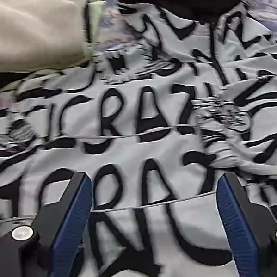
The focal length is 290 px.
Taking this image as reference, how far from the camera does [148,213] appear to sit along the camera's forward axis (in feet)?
0.895

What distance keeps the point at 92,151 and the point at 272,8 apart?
54.3 centimetres

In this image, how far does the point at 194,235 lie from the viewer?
25.6 cm

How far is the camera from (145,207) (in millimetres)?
281

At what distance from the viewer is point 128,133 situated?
35.5 cm

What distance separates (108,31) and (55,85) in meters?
0.178

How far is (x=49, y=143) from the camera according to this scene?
0.331 m

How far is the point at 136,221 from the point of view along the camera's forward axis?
267mm

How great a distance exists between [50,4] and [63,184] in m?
0.325

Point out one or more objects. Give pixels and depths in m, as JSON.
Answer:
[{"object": "large garment", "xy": [152, 118], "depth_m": 0.369}]

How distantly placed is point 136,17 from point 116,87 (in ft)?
0.603

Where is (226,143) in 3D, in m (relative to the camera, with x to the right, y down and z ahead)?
(0.103, 0.008, 0.323)

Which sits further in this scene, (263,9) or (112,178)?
(263,9)

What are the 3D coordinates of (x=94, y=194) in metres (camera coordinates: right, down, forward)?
(-0.046, 0.060, 0.295)

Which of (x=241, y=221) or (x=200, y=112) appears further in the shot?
(x=200, y=112)

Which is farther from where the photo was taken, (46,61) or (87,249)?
(46,61)

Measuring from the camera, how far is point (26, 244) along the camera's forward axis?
0.234ft

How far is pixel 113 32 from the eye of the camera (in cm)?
51.3
